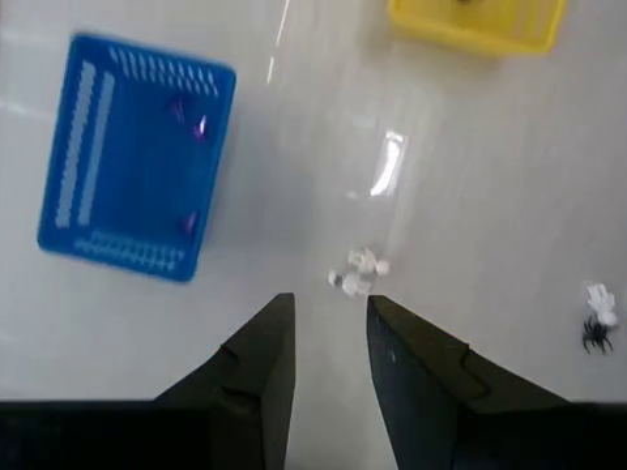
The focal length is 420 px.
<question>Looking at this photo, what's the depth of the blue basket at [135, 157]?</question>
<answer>approx. 33.5 centimeters</answer>
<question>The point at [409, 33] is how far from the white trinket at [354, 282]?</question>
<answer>approx. 20.2 centimeters</answer>
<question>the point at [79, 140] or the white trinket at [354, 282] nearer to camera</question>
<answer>the point at [79, 140]</answer>
